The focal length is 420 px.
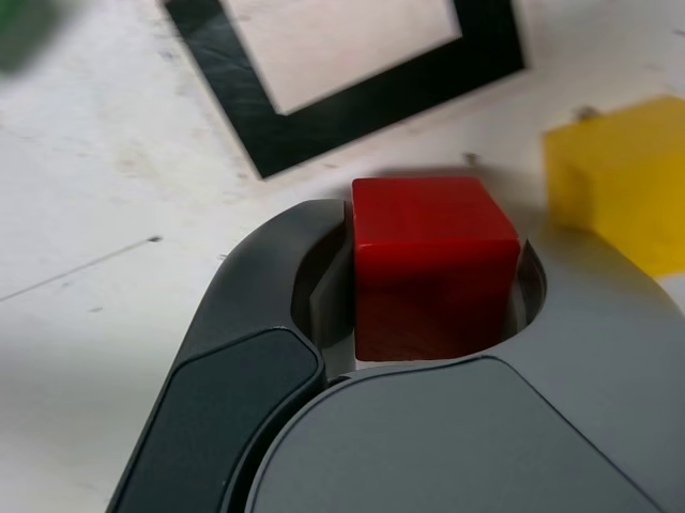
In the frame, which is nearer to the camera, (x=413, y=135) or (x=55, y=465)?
(x=413, y=135)

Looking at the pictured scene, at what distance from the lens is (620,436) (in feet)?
0.171

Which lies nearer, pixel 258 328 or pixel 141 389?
pixel 258 328

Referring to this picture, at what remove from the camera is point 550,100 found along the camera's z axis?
0.128 meters

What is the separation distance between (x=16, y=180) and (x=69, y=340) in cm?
8.4

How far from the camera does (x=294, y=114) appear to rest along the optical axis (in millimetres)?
134

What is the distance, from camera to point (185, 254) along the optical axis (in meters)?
0.170

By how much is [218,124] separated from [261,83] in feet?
0.068

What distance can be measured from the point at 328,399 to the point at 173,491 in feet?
0.076

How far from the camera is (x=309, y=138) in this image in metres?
0.138

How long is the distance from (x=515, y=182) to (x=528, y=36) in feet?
0.146

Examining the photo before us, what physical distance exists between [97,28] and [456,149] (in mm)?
118

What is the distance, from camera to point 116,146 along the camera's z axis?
5.81 inches

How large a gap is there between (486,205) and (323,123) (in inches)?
2.32

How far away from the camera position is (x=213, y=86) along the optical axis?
132 mm

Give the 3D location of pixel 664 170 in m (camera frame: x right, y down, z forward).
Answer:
(0.082, -0.022, 0.105)

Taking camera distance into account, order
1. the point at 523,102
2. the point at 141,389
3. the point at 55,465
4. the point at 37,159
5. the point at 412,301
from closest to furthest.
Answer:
the point at 412,301 → the point at 523,102 → the point at 37,159 → the point at 141,389 → the point at 55,465

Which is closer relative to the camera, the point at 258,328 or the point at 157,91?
the point at 258,328

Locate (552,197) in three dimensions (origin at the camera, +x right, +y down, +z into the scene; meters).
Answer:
(0.070, -0.020, 0.137)

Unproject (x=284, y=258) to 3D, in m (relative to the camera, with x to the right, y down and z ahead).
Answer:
(-0.012, 0.000, 0.091)

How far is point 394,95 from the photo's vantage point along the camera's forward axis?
5.07 inches

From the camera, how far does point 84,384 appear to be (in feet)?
0.722

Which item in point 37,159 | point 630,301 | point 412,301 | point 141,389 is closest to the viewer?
point 630,301
